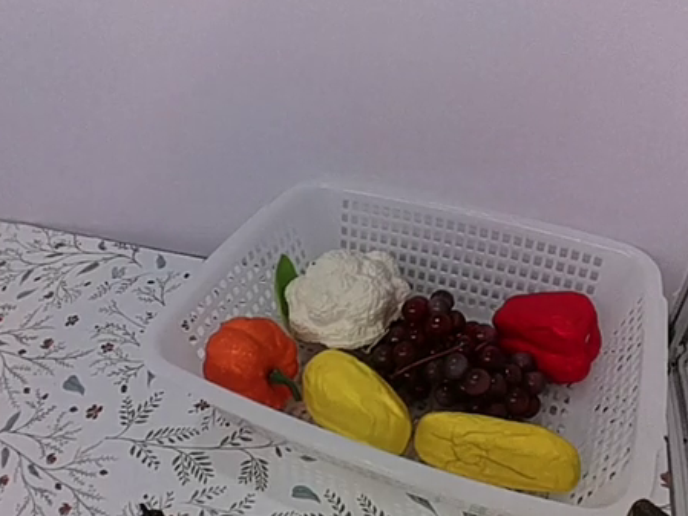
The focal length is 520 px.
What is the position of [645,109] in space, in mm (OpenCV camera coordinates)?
(246, -125, 368)

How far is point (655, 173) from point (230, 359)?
38.2 cm

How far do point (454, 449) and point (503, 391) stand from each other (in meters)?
0.06

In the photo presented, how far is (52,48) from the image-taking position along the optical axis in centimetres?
50.8

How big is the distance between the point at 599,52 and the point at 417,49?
14.8cm

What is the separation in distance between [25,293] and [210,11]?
405mm

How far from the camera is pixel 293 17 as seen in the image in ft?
1.37

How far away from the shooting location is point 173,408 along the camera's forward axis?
0.43m

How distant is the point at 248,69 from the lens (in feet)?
1.51

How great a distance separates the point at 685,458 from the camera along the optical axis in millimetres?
352

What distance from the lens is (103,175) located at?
1.956 feet

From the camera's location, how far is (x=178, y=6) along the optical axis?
17.33 inches

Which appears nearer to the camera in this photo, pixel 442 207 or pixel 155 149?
pixel 442 207

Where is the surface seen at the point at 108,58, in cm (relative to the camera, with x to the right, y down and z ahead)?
(-25.5, -21.2, 49.5)

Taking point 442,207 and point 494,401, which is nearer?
point 494,401

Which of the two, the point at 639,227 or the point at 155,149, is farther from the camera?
the point at 155,149

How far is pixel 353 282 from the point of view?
1.346 ft

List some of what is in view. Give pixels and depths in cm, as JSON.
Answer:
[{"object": "white lattice basket", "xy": [618, 415], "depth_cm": 30.9}, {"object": "red pepper", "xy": [549, 333], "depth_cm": 38.1}, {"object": "white cauliflower", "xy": [345, 296], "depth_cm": 40.7}]
